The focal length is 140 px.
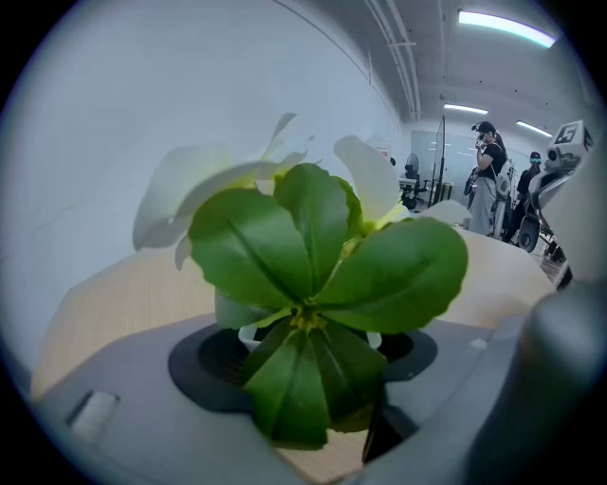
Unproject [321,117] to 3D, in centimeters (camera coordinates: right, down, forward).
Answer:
(10.4, -80.1, 76.4)

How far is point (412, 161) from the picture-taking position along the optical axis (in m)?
3.221

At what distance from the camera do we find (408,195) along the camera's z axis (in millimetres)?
2081

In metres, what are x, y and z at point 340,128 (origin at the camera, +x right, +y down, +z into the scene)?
(0.276, -0.891, 0.949)

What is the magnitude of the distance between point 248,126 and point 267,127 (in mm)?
99

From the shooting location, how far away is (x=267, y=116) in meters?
0.518

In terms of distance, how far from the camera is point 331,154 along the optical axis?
3.132ft

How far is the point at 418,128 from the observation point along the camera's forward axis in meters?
2.847

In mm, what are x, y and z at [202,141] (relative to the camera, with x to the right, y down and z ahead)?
(-353, -341, 372)

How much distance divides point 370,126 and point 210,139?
1.817 metres

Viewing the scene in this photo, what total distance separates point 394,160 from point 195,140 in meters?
2.560

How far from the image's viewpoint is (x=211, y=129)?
377mm

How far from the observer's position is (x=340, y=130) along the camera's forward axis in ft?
3.159

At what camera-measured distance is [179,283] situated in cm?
18.5

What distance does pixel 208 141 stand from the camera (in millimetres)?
387
